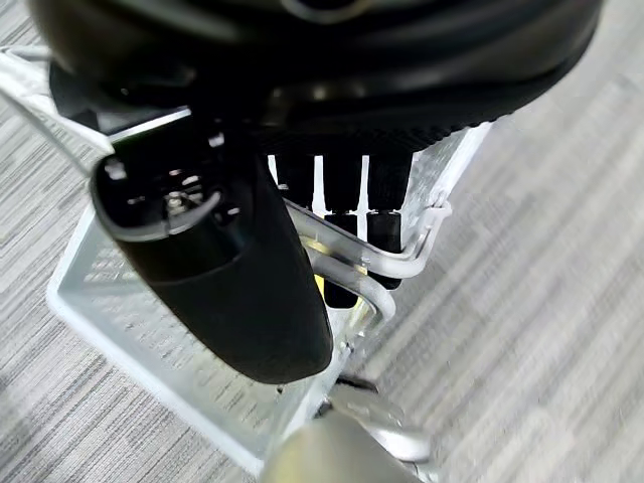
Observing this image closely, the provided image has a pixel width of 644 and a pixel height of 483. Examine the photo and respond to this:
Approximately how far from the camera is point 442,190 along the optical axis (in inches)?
7.31

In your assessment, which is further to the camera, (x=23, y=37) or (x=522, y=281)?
(x=23, y=37)

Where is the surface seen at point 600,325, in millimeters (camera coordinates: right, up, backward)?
(519, -141, -560)

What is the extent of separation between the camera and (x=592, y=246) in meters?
0.596

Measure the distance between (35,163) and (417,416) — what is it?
1064mm

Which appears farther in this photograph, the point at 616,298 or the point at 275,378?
the point at 616,298

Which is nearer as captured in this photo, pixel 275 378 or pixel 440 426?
pixel 275 378

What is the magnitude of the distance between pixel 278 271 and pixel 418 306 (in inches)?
22.81

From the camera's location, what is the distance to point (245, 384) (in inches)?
10.88

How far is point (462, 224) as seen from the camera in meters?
0.627

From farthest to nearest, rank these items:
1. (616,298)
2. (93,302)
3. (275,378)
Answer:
(616,298) → (93,302) → (275,378)

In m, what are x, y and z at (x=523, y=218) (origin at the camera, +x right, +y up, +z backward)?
(0.413, 0.063, -0.619)

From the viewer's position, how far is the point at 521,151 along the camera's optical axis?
0.653 metres

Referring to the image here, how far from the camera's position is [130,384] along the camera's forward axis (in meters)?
0.617

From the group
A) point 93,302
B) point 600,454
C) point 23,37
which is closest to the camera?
point 93,302

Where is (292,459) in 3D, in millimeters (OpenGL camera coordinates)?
(-20, -148, -214)

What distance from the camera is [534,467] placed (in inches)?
20.05

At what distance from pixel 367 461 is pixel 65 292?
289mm

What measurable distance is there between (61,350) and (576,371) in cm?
101.8

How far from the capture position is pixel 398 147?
0.077 m

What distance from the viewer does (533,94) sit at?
0.197 ft

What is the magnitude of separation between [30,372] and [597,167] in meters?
1.273

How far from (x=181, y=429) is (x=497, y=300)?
0.660m
